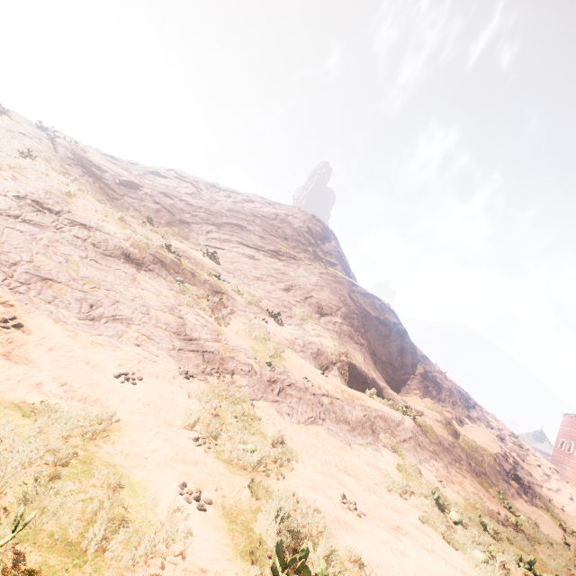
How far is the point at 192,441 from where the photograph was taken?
5660mm

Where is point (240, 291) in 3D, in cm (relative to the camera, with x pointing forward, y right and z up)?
(1627, -267, -18)

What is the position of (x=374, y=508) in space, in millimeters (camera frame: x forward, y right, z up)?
(6734, 2031, -5145)

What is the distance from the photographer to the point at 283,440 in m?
7.75

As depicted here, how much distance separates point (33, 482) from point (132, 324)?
596cm

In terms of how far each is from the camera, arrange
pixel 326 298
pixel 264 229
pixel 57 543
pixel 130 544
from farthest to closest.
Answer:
pixel 264 229 > pixel 326 298 > pixel 130 544 > pixel 57 543

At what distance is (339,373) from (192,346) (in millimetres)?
7820

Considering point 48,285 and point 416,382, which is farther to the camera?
point 416,382

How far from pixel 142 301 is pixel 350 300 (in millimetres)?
16721

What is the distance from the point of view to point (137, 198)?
22.1 meters

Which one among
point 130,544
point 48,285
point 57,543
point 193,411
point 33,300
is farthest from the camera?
point 48,285

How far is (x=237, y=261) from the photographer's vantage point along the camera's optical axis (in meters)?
20.3

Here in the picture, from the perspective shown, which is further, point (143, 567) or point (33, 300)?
point (33, 300)

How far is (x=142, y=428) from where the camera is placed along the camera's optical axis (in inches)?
207

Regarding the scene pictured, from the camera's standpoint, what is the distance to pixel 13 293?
7.00m

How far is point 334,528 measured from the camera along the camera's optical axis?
16.9 feet

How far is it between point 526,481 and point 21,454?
26127 mm

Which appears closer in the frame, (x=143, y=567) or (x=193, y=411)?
(x=143, y=567)

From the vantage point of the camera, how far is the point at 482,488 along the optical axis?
44.6 ft

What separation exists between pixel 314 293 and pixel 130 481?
17.2 metres

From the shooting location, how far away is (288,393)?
9.91 m

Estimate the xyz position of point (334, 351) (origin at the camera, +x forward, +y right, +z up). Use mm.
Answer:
(14844, 2389, -3270)

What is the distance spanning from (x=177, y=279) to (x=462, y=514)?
1321 centimetres
